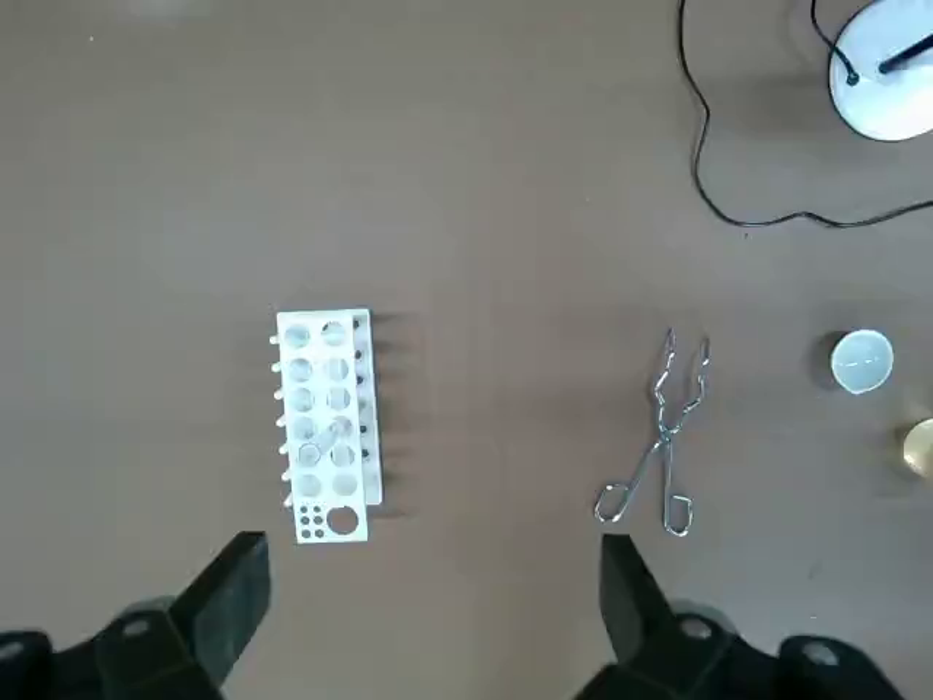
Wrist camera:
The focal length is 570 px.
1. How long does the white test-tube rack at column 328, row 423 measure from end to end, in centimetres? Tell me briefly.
Estimated 22.3 centimetres.
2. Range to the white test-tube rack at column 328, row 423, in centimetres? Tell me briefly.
The camera is 53.5 centimetres from the white test-tube rack at column 328, row 423.
